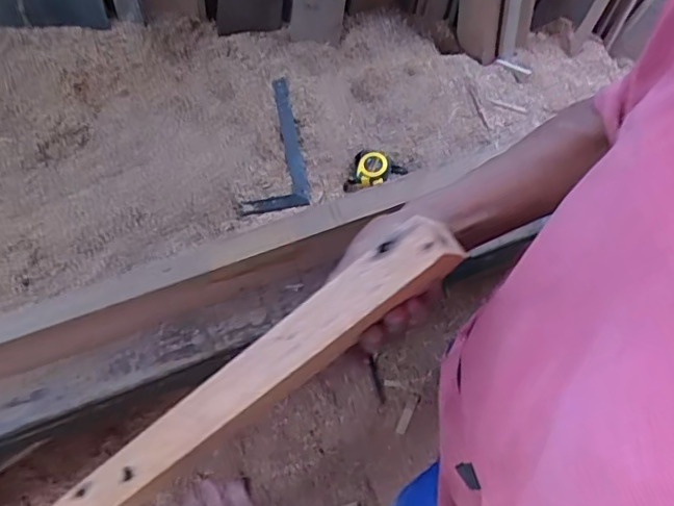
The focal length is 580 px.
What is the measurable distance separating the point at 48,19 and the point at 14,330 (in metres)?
0.719

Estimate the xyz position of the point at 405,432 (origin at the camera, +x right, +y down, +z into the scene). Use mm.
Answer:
(159, 419, 1365)

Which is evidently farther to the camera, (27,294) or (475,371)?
(27,294)

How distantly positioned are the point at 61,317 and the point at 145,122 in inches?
20.71

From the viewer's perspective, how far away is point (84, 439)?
1311 mm

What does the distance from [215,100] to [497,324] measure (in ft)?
2.895

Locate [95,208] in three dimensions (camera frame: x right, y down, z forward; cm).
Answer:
(-44.5, -8.1, 107.6)

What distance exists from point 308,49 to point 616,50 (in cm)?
73.0

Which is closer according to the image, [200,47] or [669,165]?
[669,165]

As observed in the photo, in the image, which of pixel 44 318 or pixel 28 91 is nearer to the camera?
pixel 44 318

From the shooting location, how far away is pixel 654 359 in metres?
0.241

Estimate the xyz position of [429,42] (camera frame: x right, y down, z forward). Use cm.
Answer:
(19.3, -44.1, 122.3)

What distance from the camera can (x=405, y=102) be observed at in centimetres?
115.1

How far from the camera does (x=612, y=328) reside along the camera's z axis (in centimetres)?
27.9

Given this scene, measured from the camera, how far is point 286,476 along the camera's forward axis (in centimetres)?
133.6

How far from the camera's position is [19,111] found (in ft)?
3.595

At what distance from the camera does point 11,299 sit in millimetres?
1063

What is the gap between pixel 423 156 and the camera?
111.6cm

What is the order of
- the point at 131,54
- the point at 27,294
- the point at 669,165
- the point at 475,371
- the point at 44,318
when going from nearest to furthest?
1. the point at 669,165
2. the point at 475,371
3. the point at 44,318
4. the point at 27,294
5. the point at 131,54

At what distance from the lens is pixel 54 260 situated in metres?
1.063

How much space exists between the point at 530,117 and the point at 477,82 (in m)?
0.131

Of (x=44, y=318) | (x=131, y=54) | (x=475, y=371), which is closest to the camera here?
(x=475, y=371)

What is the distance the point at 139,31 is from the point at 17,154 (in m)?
0.339
